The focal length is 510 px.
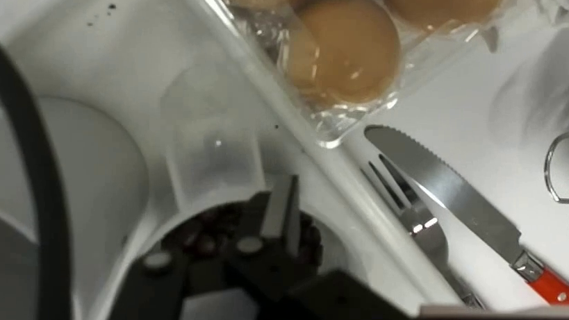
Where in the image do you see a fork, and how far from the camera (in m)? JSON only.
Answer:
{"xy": [429, 233], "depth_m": 0.251}

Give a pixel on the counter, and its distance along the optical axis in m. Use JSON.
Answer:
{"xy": [478, 101], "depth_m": 0.234}

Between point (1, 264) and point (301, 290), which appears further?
point (1, 264)

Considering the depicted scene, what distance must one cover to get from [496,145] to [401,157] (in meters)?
0.05

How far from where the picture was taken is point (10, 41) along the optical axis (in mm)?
198

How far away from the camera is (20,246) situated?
0.24 meters

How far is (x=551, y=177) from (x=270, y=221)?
186 millimetres

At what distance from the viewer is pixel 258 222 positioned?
0.425 feet

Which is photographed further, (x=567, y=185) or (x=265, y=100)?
(x=567, y=185)

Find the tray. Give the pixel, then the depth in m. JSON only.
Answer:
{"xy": [381, 226], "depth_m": 0.227}

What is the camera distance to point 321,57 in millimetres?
167

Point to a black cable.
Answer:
(36, 142)

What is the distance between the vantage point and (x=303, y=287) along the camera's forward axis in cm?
9.6

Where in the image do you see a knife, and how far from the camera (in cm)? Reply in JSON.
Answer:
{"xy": [456, 198], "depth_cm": 25.0}

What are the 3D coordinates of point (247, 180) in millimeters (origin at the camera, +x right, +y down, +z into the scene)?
(-16, 9, 228)

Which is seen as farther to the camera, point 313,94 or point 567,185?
point 567,185

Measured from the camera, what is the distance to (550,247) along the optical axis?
0.873ft

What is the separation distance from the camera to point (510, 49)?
0.738ft

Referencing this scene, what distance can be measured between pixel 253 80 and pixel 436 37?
0.238ft

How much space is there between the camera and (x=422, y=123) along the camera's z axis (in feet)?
0.78

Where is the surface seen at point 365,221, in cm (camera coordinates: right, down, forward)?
(3.7, 2.8, 23.0)

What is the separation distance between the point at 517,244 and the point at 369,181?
91 mm
